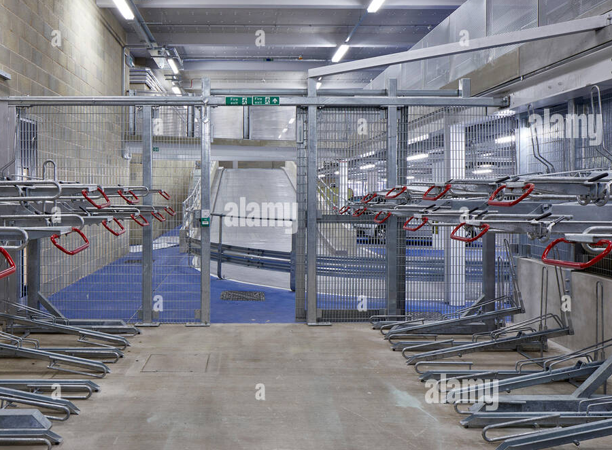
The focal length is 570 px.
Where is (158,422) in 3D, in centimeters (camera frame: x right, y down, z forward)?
(-97, 130, 361)

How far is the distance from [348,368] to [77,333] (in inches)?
119

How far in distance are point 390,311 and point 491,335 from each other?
1301mm

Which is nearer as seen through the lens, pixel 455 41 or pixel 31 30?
pixel 31 30

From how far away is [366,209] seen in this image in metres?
6.19

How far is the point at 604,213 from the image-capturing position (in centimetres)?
328

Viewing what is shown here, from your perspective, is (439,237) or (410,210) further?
(439,237)

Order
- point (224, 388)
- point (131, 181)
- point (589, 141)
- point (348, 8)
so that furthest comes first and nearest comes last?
1. point (348, 8)
2. point (131, 181)
3. point (589, 141)
4. point (224, 388)

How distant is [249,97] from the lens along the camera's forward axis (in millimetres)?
6505

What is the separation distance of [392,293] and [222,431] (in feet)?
12.2

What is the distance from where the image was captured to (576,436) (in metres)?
3.18

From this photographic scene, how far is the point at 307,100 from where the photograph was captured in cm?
669

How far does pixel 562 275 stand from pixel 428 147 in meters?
2.20

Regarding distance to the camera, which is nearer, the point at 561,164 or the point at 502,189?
the point at 502,189

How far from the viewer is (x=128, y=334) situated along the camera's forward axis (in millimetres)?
6015

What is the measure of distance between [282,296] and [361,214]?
243 centimetres

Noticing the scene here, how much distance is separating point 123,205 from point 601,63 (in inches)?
175

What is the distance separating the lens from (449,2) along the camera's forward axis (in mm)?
11351

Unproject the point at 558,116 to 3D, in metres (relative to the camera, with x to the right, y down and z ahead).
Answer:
(2.73, -1.17, 6.44)

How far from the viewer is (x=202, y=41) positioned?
13.9 metres

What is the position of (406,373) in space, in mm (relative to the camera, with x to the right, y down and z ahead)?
(853, 1276, 4881)

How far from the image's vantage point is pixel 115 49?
41.1 feet

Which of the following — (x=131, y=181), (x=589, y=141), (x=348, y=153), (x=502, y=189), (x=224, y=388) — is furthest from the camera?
(x=131, y=181)
